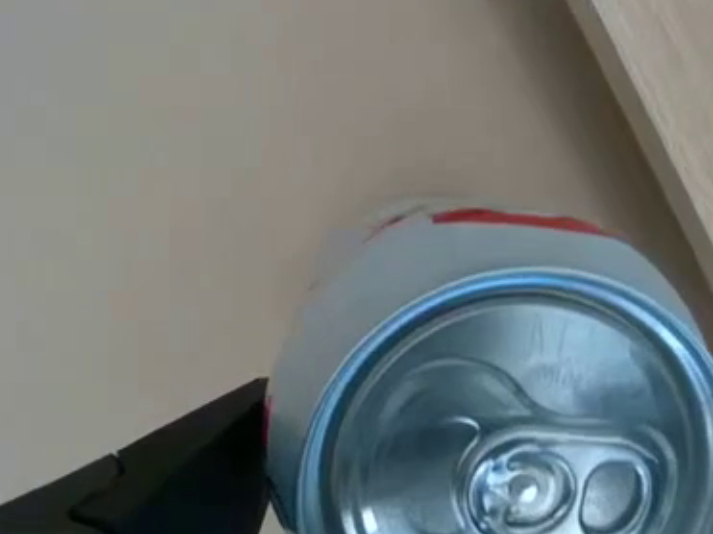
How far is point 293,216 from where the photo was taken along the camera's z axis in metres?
0.179

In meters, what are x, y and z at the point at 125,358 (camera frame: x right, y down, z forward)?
(-0.065, 0.026, 0.185)

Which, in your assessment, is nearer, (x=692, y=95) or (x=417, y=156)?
(x=692, y=95)

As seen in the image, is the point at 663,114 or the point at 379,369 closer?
the point at 379,369

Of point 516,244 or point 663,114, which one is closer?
point 516,244

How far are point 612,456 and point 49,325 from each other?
0.529ft

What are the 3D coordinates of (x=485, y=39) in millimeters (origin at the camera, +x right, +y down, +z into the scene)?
(36, -63, 173)

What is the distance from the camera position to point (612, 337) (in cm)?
7.4

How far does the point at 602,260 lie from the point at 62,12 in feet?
0.531

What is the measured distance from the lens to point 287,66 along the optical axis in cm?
17.5

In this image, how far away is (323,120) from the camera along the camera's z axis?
176 mm

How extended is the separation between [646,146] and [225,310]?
12.0 cm

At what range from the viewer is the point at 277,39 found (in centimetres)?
17.5

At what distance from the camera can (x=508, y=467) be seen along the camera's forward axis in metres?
0.077

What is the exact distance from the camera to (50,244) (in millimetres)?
182

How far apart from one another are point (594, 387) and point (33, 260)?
161 millimetres

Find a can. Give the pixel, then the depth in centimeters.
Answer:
(502,456), 7.7 centimeters

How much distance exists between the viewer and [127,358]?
0.606ft
